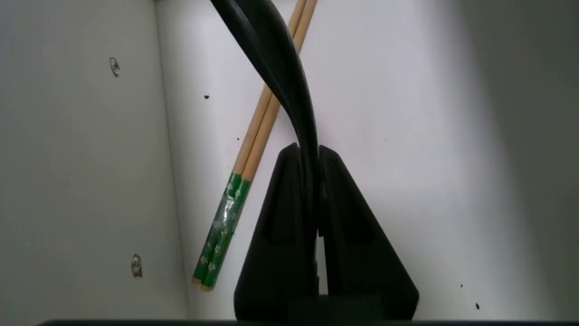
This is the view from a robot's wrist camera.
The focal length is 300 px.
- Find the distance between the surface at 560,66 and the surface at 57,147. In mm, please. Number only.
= 299
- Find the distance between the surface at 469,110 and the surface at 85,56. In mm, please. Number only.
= 227
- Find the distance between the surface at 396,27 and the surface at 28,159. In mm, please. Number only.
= 225
